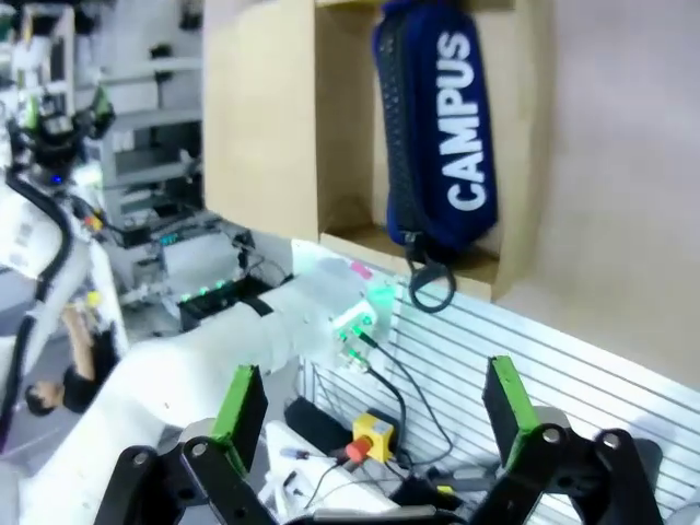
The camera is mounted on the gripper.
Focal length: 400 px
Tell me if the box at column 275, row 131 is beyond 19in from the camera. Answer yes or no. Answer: no
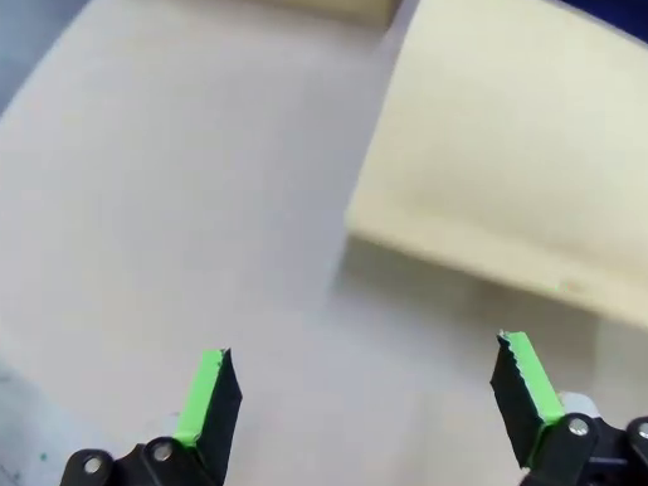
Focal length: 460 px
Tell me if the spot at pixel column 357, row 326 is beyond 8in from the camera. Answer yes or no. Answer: yes
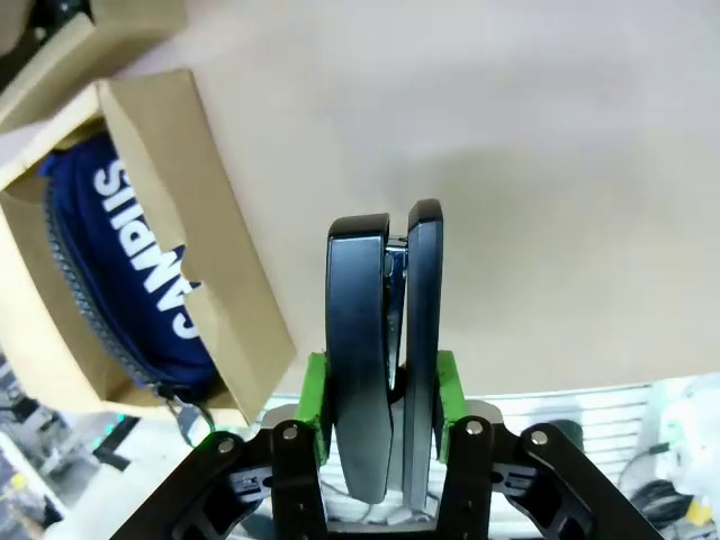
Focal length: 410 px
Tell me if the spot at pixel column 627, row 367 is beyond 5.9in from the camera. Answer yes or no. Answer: yes
